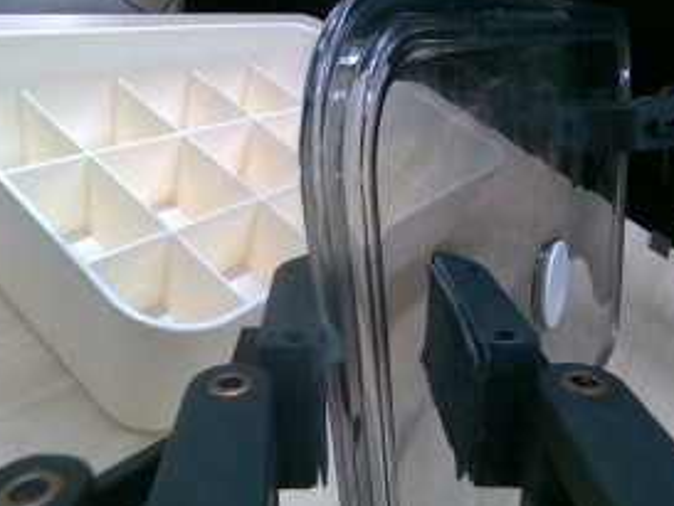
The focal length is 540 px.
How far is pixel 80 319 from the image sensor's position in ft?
0.61

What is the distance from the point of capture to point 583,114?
0.28 metres

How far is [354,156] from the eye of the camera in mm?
87

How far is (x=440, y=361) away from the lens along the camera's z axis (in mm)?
103

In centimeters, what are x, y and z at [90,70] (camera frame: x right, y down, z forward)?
(-14.0, -10.4, 30.2)

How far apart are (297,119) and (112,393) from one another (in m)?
0.24

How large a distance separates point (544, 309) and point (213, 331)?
15.0cm

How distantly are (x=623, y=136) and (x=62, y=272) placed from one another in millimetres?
272

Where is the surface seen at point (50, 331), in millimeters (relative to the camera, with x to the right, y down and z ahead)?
(-117, 32, 215)

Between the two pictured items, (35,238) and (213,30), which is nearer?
(35,238)

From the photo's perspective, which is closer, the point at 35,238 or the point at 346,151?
the point at 346,151

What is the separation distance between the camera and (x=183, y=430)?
6.3cm

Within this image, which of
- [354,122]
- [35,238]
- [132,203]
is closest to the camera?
[354,122]

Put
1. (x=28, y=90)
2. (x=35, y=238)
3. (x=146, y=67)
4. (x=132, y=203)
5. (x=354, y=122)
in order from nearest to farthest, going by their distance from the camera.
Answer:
1. (x=354, y=122)
2. (x=35, y=238)
3. (x=132, y=203)
4. (x=28, y=90)
5. (x=146, y=67)

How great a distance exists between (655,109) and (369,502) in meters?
0.27

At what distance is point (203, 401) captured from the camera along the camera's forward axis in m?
0.07

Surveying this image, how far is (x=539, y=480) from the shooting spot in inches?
2.96

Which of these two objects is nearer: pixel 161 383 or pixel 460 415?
pixel 460 415

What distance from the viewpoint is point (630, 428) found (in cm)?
6.4

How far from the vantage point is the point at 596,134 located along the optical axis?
0.29 meters

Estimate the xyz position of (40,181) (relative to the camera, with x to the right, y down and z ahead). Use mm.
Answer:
(-136, -33, 244)

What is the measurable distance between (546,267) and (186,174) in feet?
0.65

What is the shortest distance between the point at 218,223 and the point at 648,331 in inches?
13.47
